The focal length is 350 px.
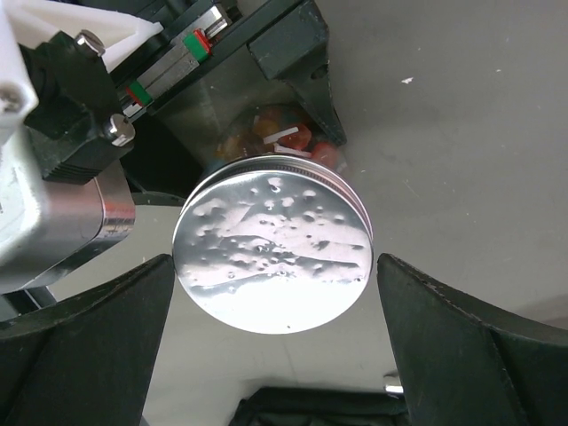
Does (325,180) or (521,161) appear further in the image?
(521,161)

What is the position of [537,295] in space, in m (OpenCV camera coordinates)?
(0.210, 0.066, 0.285)

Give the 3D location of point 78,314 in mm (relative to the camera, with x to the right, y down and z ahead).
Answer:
(-49, 24, 83)

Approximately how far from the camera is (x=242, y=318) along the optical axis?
160mm

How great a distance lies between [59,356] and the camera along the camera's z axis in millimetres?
71

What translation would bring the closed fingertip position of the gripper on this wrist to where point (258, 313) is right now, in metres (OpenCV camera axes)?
(-0.008, 0.024, 0.010)

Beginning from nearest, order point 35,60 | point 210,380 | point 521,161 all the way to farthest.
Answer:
1. point 35,60
2. point 521,161
3. point 210,380

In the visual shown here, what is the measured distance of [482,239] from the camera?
0.845 ft

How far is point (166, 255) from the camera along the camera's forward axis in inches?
5.62

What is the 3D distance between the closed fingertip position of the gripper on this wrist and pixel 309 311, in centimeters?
2.9

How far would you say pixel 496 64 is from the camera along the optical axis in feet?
0.647

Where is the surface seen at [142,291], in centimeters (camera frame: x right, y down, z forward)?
(-4.6, 2.5, 11.4)

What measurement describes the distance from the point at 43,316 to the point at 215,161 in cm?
11.6

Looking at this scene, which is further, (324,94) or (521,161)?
(521,161)

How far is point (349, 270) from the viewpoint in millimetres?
146

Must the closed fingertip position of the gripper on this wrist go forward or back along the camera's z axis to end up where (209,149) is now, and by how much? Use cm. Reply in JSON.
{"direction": "forward", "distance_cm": 7.7}

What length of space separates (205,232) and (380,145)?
0.135 metres

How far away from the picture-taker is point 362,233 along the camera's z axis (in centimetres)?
13.8

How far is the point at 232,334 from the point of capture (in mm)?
314

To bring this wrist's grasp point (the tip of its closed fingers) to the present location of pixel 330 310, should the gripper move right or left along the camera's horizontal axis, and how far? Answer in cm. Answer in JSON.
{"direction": "right", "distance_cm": 2.5}

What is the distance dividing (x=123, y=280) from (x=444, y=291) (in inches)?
3.87

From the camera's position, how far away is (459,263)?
0.883 feet

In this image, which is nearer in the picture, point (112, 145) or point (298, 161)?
point (112, 145)

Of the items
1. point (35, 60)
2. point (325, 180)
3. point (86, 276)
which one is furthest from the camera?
point (86, 276)

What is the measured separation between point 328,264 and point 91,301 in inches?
3.45

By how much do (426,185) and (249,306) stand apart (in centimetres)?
15.1

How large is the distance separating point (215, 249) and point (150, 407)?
32.8 centimetres
